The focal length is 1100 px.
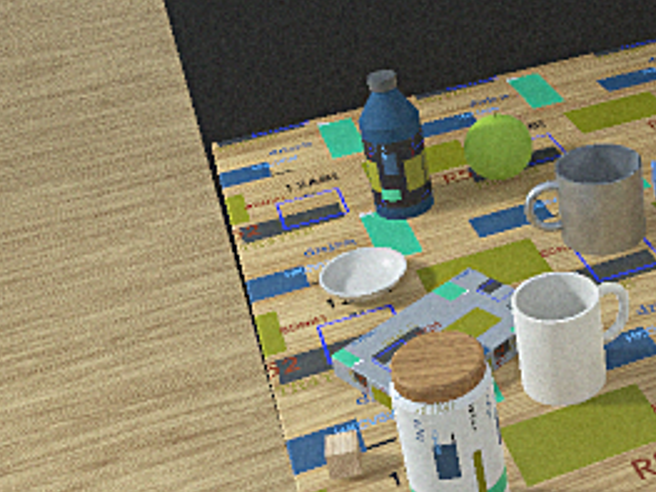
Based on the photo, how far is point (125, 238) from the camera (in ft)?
9.43

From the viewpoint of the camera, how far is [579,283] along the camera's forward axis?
3.054ft

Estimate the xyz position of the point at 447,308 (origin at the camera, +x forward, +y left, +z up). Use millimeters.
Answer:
(1040, -112, -59)

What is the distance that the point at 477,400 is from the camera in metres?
0.75

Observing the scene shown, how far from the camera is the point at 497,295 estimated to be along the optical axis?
1.04 meters

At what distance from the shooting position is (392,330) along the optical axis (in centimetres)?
102.9

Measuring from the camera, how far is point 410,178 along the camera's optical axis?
1.22 m

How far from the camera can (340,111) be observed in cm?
152.5

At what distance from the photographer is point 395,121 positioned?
1.19 meters

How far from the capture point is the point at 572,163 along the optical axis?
113.6cm
